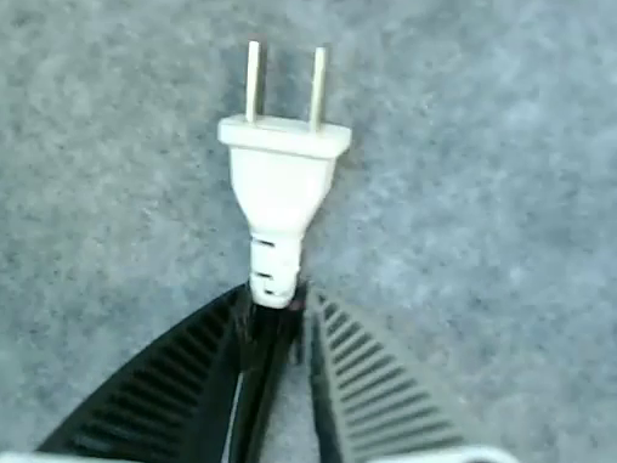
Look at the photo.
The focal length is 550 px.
* **camera range to the spot at (294, 139) (cm):** 10.5
* **depth reading for the spot at (405, 111) (cm):** 11.1
* **the spot at (181, 212) z-depth (cm):** 12.3
